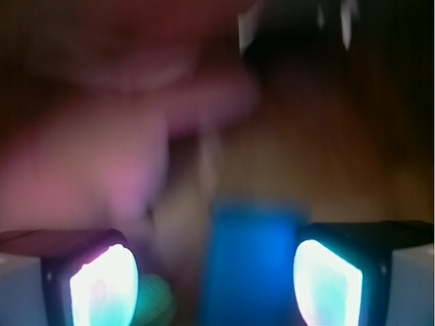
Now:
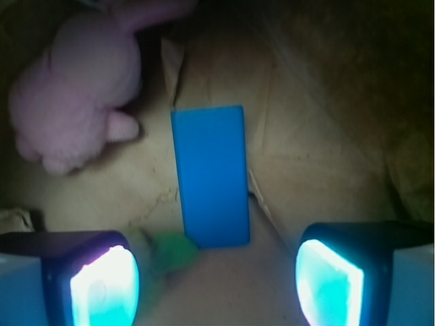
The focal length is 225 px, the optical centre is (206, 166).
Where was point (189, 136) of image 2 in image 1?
moved
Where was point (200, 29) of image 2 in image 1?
moved
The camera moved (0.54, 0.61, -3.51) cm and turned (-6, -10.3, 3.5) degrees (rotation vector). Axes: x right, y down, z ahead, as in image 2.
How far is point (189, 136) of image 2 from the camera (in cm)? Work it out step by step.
Same point in image 1: it moved, so can't triangulate
Depth: about 9.3 cm
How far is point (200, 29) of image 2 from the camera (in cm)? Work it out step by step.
Same point in image 1: it moved, so can't triangulate
Depth: about 10.4 cm
